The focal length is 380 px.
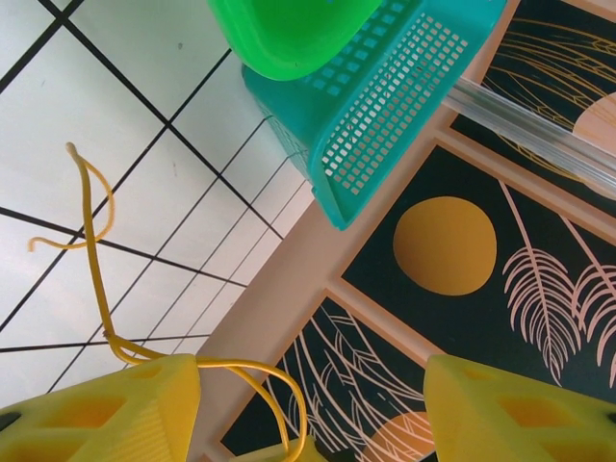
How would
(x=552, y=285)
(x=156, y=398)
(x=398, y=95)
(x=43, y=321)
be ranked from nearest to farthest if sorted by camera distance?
(x=156, y=398) → (x=43, y=321) → (x=398, y=95) → (x=552, y=285)

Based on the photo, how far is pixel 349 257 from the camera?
69.0cm

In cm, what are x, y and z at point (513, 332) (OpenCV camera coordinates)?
(34.1, 16.3, 62.1)

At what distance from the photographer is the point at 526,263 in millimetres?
642

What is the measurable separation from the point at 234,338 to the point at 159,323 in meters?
0.250

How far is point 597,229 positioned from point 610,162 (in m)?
0.114

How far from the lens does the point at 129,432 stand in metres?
0.062

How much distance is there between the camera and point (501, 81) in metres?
0.645

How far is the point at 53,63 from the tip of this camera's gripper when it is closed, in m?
0.196

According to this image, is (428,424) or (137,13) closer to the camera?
(137,13)

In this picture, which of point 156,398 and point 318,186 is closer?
point 156,398

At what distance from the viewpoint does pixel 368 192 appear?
482 millimetres

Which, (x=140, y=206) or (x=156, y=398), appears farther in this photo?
(x=140, y=206)

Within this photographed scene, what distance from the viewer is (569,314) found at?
613 millimetres

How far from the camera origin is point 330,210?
1.193 ft

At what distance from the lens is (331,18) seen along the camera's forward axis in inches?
7.73

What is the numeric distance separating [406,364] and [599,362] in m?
0.295

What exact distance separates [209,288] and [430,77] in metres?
0.403

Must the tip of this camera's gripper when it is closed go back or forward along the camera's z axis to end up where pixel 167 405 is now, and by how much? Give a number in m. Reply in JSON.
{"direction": "back", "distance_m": 0.017}

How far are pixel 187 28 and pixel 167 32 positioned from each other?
15 mm

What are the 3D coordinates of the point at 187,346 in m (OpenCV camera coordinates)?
(-0.180, 0.171, 0.575)

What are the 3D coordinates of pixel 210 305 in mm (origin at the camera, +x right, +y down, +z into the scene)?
(-139, 105, 553)

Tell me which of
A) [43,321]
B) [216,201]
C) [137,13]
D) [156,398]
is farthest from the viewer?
[216,201]

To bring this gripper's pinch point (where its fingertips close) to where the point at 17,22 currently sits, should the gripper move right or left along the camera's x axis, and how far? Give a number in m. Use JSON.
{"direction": "left", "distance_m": 0.127}

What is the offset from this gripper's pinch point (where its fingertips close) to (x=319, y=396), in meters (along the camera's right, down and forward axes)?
(0.020, 0.242, 0.550)

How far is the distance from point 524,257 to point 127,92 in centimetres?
64.8

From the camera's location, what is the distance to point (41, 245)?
24.4cm
